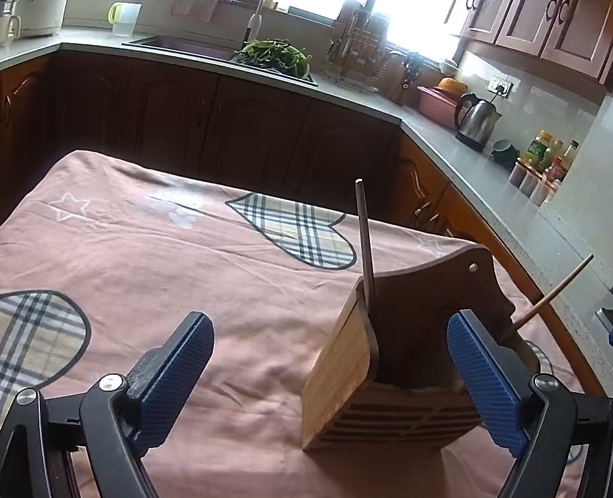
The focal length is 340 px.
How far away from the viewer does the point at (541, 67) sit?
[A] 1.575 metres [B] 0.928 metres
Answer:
B
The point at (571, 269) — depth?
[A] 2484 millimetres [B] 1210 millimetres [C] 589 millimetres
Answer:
C
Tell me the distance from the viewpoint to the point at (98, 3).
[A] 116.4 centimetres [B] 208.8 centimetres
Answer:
A
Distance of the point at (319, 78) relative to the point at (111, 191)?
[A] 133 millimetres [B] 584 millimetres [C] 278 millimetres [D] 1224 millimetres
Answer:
D
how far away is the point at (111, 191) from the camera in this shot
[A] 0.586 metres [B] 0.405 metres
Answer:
B
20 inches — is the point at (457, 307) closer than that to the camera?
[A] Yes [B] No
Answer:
A
